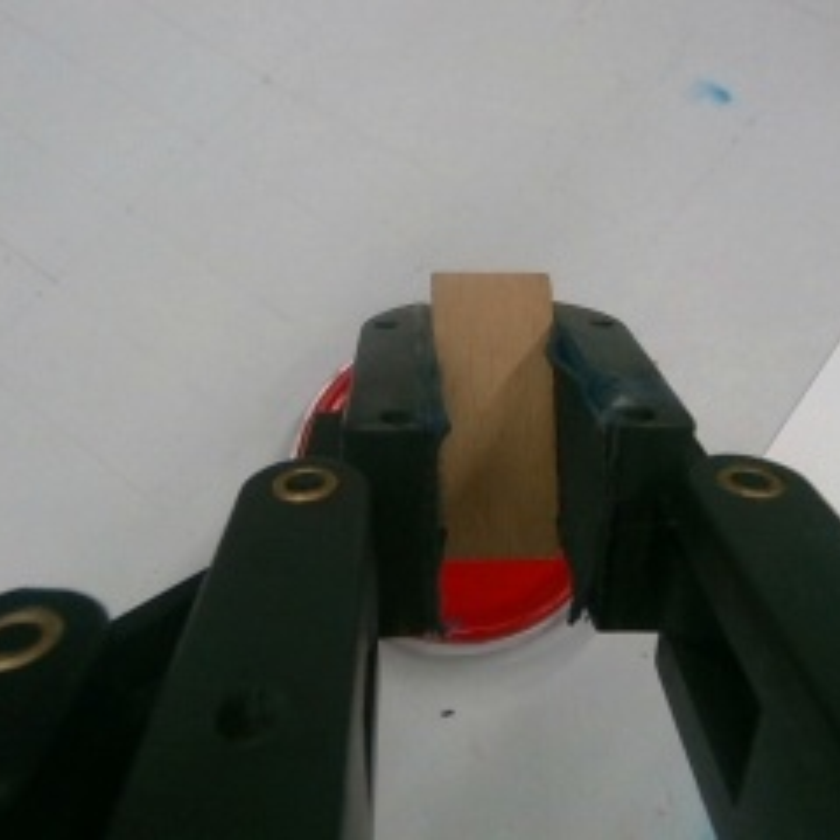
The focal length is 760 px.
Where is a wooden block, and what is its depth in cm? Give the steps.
Pixel: (491, 306)
Edges: (490, 273), (499, 556)
Size in the image = sqrt((499 - 490)^2 + (556 - 273)^2) = 283 px
True size ≈ 3.6 cm
Distance = focal length * true size / size in the image = 760 * 3.6 / 283 = 9.7 cm
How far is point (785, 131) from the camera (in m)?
0.224
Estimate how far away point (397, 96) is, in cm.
23.3
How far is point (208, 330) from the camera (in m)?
0.206
